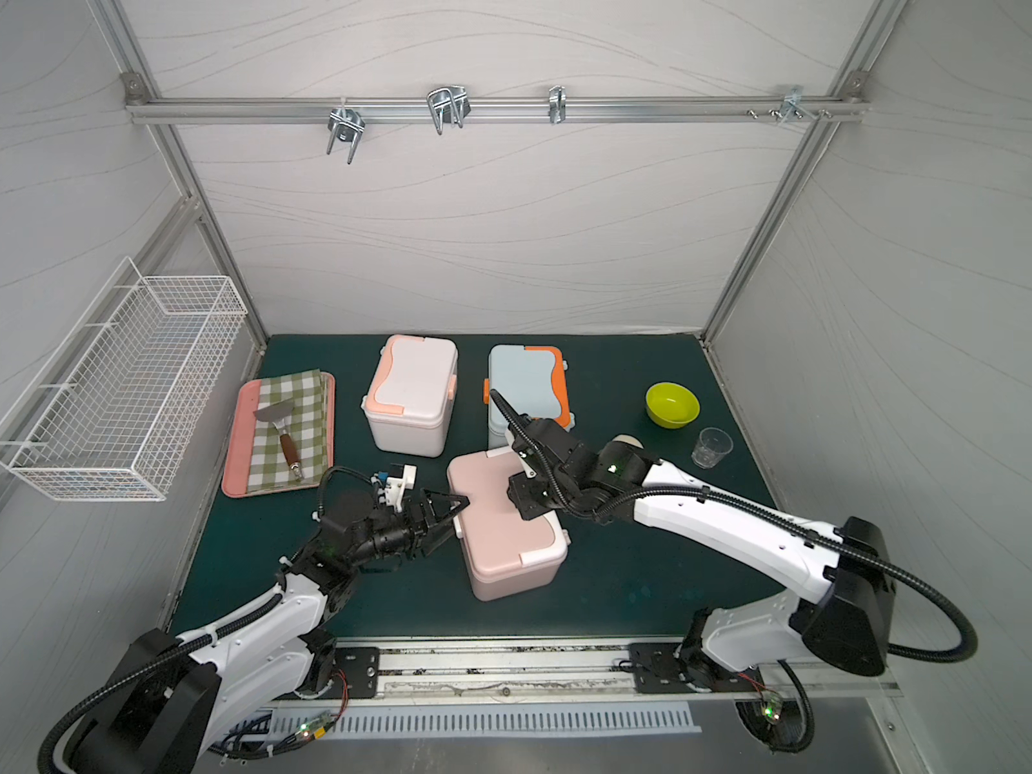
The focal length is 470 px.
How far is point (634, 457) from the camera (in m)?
0.547
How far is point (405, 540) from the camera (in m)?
0.716
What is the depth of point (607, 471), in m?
0.540
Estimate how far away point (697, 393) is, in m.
1.057
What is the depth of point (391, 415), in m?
0.913
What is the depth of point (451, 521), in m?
0.714
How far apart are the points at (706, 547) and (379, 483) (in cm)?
48.5
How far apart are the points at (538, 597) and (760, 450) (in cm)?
64.0
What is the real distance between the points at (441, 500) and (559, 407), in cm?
30.7
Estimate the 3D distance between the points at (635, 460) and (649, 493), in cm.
6.1
